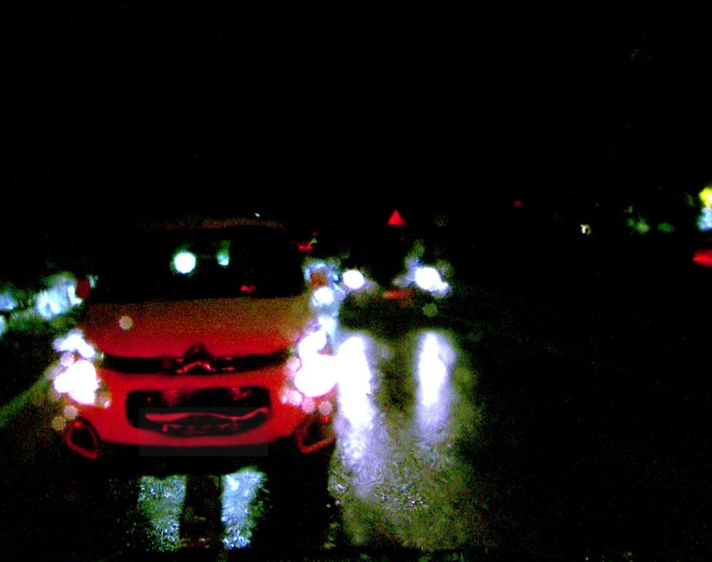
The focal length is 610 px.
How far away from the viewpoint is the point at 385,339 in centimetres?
1155

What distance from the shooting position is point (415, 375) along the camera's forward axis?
24.6 ft

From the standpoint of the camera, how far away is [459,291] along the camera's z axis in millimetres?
18171

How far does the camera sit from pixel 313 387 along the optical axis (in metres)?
3.69

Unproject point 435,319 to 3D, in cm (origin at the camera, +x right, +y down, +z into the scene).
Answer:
(142, 70, 1174)

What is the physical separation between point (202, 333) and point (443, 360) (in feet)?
16.7

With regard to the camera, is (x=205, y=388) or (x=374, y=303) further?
(x=374, y=303)

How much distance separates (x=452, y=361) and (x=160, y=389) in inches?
215

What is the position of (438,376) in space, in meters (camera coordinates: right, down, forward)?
(0.93, 1.10, 7.47)

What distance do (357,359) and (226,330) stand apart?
4679mm

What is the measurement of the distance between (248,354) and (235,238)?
1.64 meters

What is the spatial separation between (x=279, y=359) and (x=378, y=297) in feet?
25.9

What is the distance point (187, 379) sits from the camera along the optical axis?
3372 millimetres

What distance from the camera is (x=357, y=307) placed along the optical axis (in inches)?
454

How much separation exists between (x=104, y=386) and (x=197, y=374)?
0.54 m

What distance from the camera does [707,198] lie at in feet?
257

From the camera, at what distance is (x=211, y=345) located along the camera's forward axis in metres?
3.72

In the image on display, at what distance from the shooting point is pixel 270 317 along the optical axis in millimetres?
4025

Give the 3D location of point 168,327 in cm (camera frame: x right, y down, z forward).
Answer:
(-123, 32, 389)
